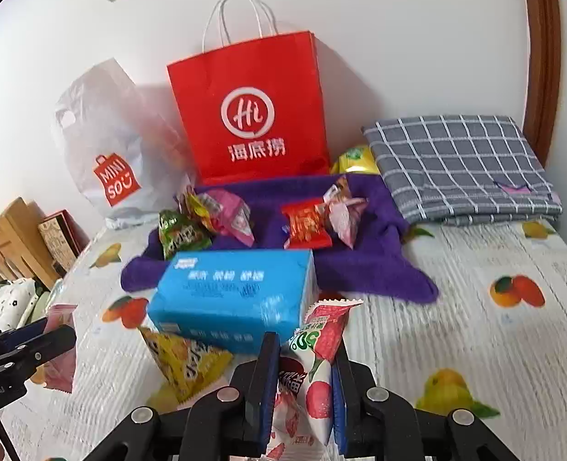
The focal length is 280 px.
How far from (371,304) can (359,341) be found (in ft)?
0.151

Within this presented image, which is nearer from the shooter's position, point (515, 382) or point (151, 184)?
point (515, 382)

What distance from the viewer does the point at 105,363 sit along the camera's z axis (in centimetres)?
25.8

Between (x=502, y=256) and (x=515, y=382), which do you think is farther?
(x=502, y=256)

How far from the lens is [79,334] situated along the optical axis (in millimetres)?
300

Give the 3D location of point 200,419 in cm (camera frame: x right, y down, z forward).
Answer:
(-2.4, 5.0, 6.1)

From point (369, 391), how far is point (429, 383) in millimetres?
167

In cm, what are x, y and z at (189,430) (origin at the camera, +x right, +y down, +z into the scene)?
(-2.6, 5.0, 5.6)

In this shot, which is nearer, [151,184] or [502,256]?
[502,256]

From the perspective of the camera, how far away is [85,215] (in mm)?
713

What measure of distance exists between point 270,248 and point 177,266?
0.431 ft

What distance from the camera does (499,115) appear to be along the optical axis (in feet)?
1.410

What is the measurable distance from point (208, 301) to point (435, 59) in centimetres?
54.9

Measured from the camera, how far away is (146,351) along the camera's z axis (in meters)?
0.267

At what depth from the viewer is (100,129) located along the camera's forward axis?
384 millimetres

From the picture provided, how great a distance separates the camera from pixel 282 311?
0.214 metres

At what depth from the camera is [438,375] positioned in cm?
19.0
